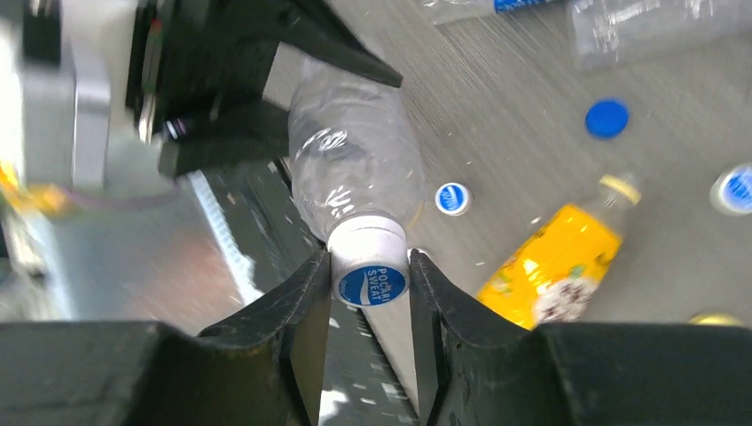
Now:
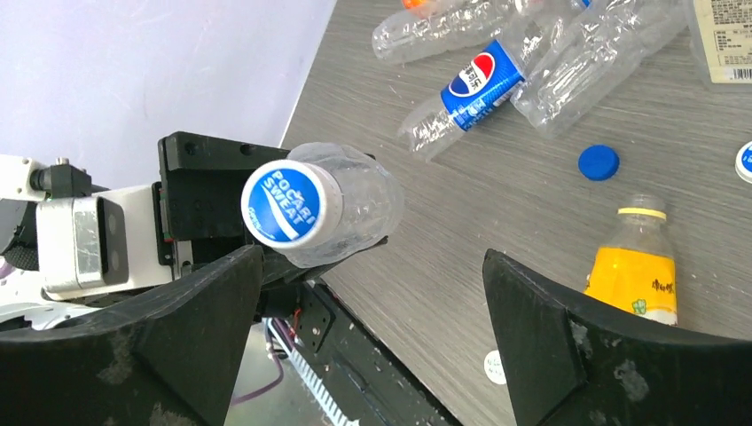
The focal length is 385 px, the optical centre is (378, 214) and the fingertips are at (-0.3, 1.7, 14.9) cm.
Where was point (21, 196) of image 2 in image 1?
out of view
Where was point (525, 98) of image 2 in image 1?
[584, 14]
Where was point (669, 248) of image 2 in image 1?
[622, 230]
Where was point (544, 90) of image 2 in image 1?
[606, 15]
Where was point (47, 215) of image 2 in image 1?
out of view
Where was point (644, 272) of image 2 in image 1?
[596, 244]
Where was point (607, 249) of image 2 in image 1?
[572, 209]
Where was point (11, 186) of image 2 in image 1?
out of view
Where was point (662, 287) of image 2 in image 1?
[601, 263]
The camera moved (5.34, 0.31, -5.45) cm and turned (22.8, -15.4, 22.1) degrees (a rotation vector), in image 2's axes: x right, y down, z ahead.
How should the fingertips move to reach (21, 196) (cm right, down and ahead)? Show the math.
In image 1: out of view, so can't triangulate
Depth by eye ≈ 17.2 cm
Right of the camera ≈ -16.1 cm
Down from the camera ≈ -0.8 cm
Offset = (right, down, depth) - fingertips = (-16.1, -0.8, 17.2) - (-0.3, 1.7, 14.9) = (-15.8, -2.5, 2.3) cm
Would the fingertips close on that exact spot? no
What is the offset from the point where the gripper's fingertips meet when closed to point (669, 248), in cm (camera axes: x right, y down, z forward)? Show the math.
In image 1: (622, 230)
Lens distortion: small
Corrected for the turn = (622, 230) rotated by (-22.8, 15.4, -22.1) degrees = (838, 263)
Disparity in x = 838 - 669 = 169 px
Pixels from centre = 838 - 378 = 460 px
Depth = (focal length × move right - pixels from centre × move ahead) / disparity = (385 × 5.34 - 460 × (-5.45)) / 169 = (2055.9 - (-2507)) / 169 = 4562.9 / 169 = 27.0 cm
Right of the camera ≈ 20.8 cm
Down from the camera ≈ 2.5 cm
Offset = (right, down, depth) - fingertips = (20.8, 2.5, 27.0) - (-0.3, 1.7, 14.9) = (21.1, 0.8, 12.1) cm
Would the fingertips close on that exact spot? no
